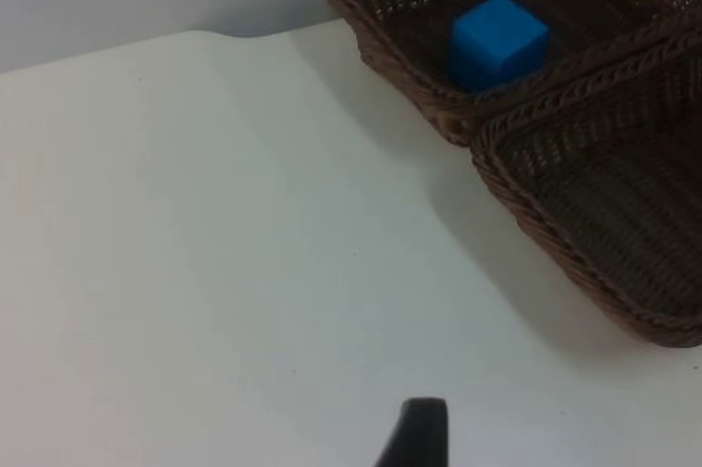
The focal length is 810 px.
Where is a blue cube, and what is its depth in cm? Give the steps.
Location: (498, 42)
Edges: (450, 62), (539, 22)
Size in the image = √((539 − 450)² + (62 − 22)²) = 98 px
True size ≈ 7.0 cm
Depth = focal length × true size / size in the image = 810 × 7.0 / 98 = 57.9 cm
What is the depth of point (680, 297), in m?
0.50
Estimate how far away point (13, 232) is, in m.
0.53
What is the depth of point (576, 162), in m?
0.57
